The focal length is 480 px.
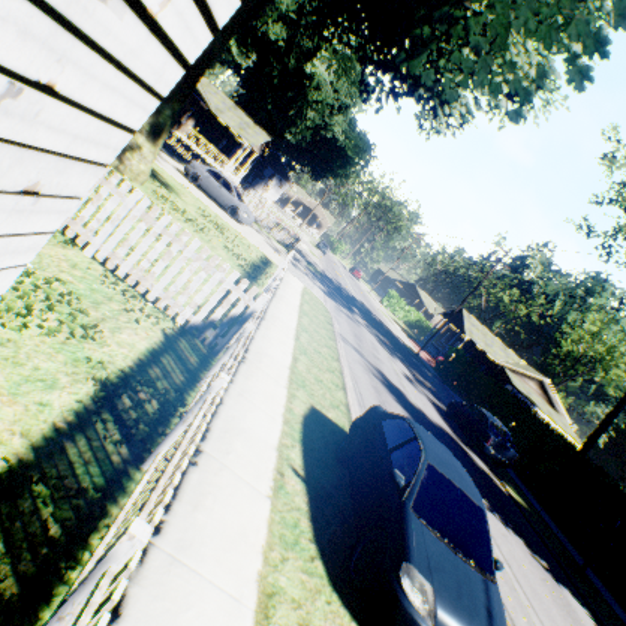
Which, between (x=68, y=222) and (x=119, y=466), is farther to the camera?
(x=68, y=222)

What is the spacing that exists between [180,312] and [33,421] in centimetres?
443

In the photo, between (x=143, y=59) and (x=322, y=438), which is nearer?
(x=143, y=59)

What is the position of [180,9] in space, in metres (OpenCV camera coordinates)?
(-0.57, -1.32, 2.04)

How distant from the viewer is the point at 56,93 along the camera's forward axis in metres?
1.80

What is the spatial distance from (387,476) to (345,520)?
0.94m

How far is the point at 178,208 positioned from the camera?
60.2 feet

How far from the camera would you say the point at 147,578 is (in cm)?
412

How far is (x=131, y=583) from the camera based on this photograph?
398cm

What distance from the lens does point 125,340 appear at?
287 inches

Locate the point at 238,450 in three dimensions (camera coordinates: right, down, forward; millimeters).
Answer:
(-986, 1850, 6799)

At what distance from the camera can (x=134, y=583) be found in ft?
13.1

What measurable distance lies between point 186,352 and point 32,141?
22.2 feet

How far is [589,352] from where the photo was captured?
249ft

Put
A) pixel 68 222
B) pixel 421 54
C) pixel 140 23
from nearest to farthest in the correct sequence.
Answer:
pixel 140 23
pixel 68 222
pixel 421 54

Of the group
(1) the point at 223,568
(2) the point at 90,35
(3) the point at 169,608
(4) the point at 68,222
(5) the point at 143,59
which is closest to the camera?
(2) the point at 90,35

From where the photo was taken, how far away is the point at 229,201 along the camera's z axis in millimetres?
28126

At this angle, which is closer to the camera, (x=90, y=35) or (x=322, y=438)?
(x=90, y=35)

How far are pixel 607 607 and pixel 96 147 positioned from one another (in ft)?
60.5

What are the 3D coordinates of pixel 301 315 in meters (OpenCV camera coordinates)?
(-0.36, 0.02, 18.31)

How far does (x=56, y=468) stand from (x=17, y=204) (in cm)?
314

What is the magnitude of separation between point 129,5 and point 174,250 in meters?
7.31

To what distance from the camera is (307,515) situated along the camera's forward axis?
6634 mm
